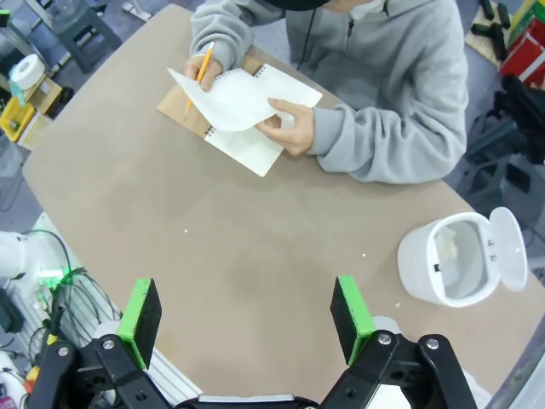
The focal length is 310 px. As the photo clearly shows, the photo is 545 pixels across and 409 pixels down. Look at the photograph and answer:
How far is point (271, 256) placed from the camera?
53.7 centimetres

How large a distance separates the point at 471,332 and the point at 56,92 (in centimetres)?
231.5

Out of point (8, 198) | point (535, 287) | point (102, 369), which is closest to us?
point (102, 369)

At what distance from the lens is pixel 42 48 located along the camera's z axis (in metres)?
1.75

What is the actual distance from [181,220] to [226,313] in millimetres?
188

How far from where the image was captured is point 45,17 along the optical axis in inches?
49.15

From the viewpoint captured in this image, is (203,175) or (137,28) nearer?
(203,175)

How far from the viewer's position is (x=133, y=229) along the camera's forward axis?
564mm

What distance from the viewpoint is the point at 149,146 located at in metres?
0.59

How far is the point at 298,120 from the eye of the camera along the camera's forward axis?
0.48m

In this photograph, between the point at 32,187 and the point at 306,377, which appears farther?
the point at 32,187

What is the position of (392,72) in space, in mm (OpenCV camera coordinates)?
(244, -283, 559)

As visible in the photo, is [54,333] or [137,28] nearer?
[54,333]

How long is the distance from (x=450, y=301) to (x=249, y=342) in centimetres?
33.9

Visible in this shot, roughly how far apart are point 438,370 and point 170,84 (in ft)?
2.25

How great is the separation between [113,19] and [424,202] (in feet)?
7.54

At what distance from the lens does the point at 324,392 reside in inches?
19.12

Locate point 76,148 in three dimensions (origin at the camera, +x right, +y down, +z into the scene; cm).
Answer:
(-45.4, -14.5, 60.7)

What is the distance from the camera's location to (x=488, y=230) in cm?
38.7

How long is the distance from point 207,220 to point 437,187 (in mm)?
440

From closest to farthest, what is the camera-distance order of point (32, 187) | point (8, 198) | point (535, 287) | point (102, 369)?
1. point (102, 369)
2. point (535, 287)
3. point (32, 187)
4. point (8, 198)

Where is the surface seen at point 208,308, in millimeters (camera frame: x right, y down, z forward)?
(-115, 174, 528)

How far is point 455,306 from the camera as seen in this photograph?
0.37m
